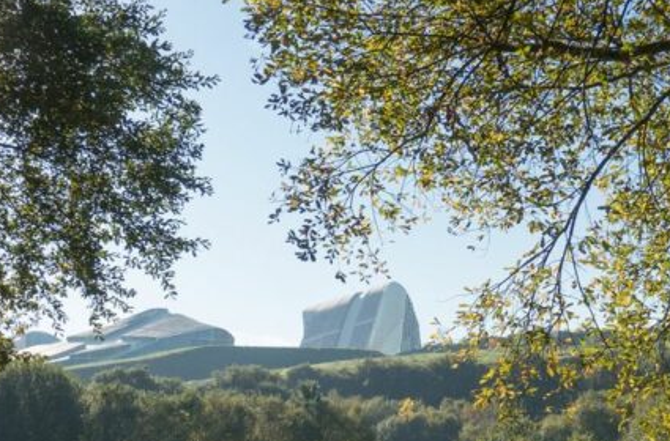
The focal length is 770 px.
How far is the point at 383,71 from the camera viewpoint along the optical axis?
8.42 m

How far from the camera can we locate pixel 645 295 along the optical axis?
10.1 metres

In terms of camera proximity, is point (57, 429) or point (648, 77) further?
point (57, 429)

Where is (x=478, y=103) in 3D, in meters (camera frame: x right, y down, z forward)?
(1.57, -1.29, 8.16)

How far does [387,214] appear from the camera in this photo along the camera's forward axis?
9812 millimetres

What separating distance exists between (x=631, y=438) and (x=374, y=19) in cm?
6394

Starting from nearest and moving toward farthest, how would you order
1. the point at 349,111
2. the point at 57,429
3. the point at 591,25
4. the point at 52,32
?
1. the point at 591,25
2. the point at 349,111
3. the point at 52,32
4. the point at 57,429

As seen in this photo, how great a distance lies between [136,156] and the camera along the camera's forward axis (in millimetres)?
12853

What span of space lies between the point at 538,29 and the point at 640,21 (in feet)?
3.90

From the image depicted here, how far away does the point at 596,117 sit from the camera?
395 inches

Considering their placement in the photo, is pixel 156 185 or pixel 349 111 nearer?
pixel 349 111

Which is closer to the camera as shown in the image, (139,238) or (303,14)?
(303,14)

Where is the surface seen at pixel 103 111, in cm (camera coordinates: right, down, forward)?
(-345, -168, 1196)

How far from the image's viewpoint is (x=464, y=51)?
7847 millimetres

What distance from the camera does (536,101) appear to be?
8.87 meters

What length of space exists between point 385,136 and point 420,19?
166cm

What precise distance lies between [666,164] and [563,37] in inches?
110

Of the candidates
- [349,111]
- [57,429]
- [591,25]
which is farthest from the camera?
[57,429]

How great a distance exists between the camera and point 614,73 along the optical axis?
858 centimetres

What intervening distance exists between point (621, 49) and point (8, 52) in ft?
28.7

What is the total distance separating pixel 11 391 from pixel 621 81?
8389 centimetres

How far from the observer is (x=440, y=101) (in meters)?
7.54

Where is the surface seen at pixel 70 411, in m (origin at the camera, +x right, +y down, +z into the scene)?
(-26.81, 19.49, 83.90)
